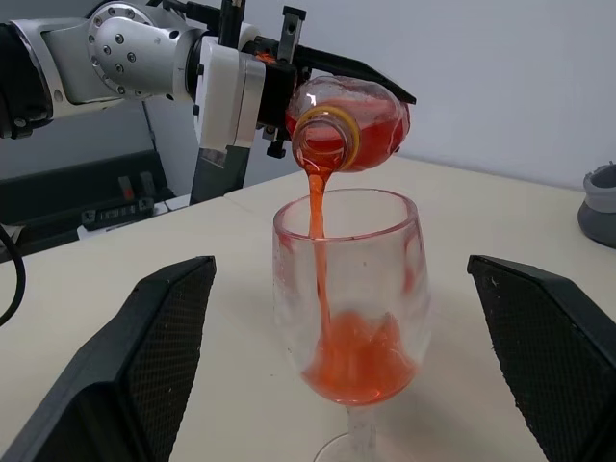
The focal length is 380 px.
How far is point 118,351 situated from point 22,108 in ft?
0.856

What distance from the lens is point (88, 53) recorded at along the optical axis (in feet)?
0.825

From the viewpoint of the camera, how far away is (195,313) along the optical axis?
8.7 cm

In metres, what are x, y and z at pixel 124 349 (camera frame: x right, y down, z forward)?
(-0.029, 0.019, 0.061)

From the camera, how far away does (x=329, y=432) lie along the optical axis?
25.9 centimetres

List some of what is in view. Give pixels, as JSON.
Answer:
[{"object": "drink", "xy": [319, 216]}, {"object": "red pool", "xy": [358, 366]}]

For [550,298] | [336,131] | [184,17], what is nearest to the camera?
[550,298]

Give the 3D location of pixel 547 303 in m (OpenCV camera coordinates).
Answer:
(0.046, 0.013, 0.072)

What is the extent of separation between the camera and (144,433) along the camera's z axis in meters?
0.063

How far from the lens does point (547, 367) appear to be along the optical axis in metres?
0.070

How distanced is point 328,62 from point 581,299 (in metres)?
0.194

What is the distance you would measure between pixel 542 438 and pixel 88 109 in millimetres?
313

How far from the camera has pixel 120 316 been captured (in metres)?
0.067

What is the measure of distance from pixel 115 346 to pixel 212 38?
0.689 feet

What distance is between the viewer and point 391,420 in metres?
0.259

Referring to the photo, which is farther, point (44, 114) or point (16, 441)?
point (44, 114)

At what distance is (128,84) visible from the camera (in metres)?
0.258
